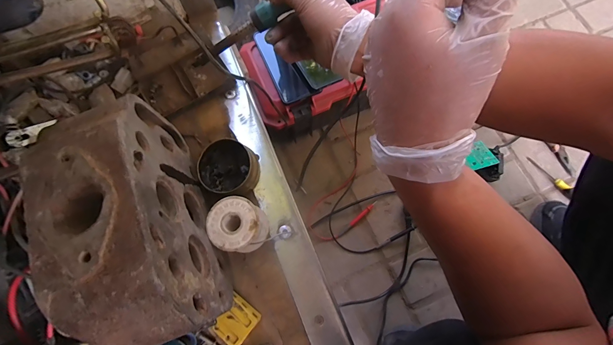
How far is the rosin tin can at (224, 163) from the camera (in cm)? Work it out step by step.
Edge pixels: (196, 167), (260, 167)
Physical size ≈ 7.6 cm
Size in the image = 260 - 196 = 64 px
Focal length ≈ 300 px
Distance = focal length · physical size / size in the image = 300 · 7.6 / 64 = 35.6 cm
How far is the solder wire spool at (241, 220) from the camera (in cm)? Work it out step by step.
Edge pixels: (205, 224), (268, 224)
Physical size ≈ 6.9 cm
Size in the image = 268 - 205 = 63 px
Distance = focal length · physical size / size in the image = 300 · 6.9 / 63 = 32.9 cm
